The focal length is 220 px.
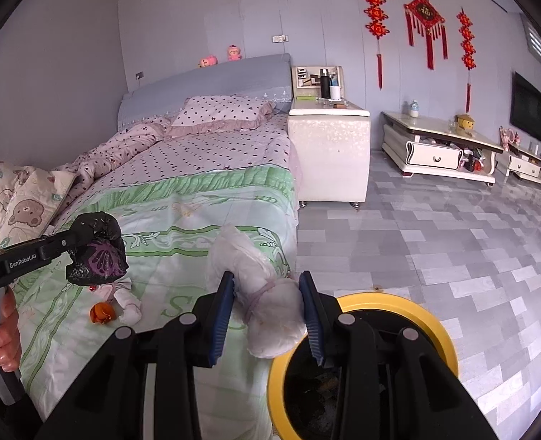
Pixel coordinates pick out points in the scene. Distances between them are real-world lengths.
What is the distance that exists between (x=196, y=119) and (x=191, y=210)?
1.244m

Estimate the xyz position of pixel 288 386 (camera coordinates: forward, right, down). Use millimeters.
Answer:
(232, 24, 222)

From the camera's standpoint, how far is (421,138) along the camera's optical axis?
4.794 ft

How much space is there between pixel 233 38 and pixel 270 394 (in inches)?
100.32

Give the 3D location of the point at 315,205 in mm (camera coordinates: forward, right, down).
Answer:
(1392, 289, -91)

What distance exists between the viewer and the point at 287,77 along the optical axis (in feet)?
5.355

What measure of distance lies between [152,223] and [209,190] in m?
0.217

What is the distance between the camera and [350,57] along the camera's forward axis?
1.629 metres

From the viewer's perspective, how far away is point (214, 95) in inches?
65.36

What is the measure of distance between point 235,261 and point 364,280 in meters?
0.919

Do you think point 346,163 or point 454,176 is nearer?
point 346,163

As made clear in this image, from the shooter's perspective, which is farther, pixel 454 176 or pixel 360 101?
pixel 360 101

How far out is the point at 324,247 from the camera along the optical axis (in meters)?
1.088

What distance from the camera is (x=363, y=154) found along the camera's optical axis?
1.114 m

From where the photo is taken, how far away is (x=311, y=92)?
1.691m

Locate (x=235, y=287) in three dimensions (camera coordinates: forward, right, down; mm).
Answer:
(114, -19, 37)

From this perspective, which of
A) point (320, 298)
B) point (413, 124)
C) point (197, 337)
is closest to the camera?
point (197, 337)

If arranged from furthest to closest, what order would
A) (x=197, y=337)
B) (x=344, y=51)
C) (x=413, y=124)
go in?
(x=344, y=51) > (x=413, y=124) > (x=197, y=337)

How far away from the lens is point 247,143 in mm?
1114

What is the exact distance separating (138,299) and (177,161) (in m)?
0.929

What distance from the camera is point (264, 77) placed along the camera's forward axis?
165.0 cm

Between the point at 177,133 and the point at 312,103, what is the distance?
1.054 m
